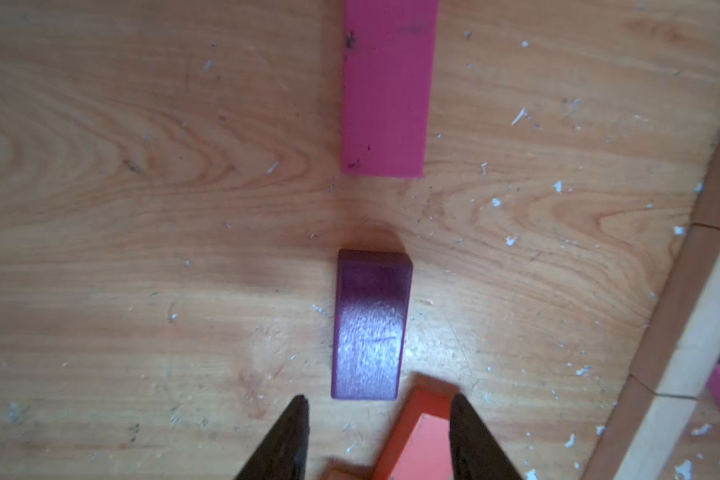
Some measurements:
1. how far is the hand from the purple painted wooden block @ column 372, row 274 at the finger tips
4.3 centimeters
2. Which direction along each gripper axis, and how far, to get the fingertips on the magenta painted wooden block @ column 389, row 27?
0.3 centimeters to the right / 10.5 centimeters up / 4.5 centimeters forward
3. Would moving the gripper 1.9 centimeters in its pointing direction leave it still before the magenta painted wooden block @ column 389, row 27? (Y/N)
Y
